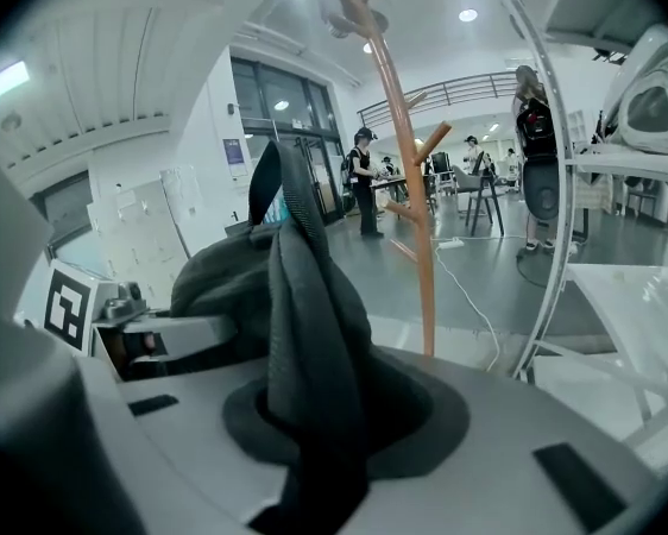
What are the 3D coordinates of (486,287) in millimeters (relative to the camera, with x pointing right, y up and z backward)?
(930, -131, -879)

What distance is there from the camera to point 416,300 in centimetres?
103.5

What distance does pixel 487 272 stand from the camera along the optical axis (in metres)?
0.986

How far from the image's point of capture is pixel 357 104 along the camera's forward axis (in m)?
4.719

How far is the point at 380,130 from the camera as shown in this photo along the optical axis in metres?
4.859

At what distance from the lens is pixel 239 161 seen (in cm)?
249.2

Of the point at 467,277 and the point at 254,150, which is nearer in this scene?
the point at 467,277

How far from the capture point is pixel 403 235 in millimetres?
2208

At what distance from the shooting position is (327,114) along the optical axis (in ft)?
14.541

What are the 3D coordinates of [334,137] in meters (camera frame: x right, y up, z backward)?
(-0.031, 3.892, -4.611)

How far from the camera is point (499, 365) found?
52.1cm

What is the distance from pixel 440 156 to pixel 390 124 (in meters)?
2.553

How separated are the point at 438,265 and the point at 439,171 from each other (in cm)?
338.4

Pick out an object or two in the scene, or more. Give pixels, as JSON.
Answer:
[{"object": "black cloth", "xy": [306, 350]}]

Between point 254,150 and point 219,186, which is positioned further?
point 254,150

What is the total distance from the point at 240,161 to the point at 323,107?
376.1cm

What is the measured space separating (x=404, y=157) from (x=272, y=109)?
15.098ft

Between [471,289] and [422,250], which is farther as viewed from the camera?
[471,289]
